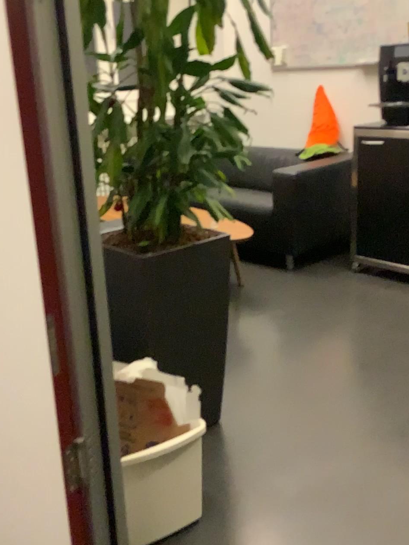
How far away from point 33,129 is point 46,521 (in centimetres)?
97

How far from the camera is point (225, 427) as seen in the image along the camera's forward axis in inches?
101

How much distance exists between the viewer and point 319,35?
4746 mm

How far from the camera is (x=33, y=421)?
1622 millimetres

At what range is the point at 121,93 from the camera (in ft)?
7.33

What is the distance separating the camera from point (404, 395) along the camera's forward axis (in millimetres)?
2779

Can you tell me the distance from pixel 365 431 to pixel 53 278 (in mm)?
1488

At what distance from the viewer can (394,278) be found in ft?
13.5

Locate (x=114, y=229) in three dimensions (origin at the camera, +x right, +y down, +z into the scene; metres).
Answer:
(-0.30, -0.14, 2.25)

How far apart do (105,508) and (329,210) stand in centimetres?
310

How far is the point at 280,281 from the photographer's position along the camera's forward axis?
4169mm

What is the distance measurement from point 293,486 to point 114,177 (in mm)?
1147

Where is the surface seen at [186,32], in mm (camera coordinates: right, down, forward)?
(-62, -837, 2351)

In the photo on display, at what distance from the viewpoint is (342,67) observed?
15.5ft

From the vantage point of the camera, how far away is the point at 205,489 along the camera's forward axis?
222 cm

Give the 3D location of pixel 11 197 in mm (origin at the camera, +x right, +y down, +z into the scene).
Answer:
(-413, -161, 1444)

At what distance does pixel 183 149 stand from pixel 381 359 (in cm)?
149

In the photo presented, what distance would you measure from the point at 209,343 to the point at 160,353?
212 mm
